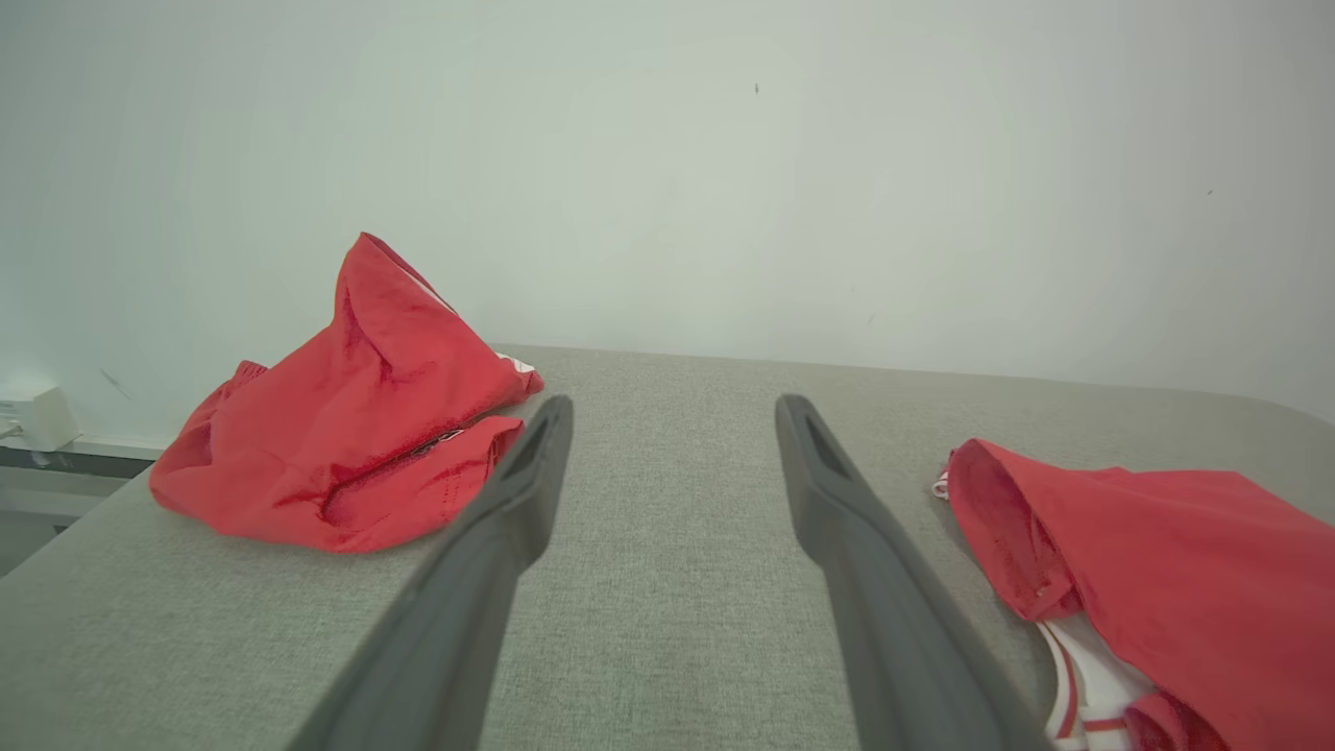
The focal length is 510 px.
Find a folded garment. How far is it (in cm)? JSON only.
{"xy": [1157, 563], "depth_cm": 21.9}
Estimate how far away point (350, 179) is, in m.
0.566
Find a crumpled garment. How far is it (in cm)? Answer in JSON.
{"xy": [356, 417], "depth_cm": 27.3}
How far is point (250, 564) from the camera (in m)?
0.235
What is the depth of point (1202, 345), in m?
0.657
